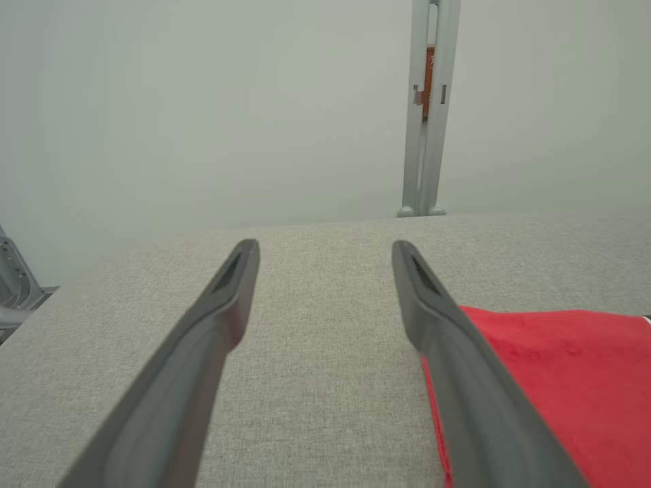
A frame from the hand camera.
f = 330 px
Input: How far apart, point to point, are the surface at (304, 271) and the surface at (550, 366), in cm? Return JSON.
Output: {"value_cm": 22.3}
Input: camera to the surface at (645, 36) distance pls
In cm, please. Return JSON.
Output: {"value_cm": 59.1}
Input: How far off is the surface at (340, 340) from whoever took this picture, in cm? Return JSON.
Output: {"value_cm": 26.9}
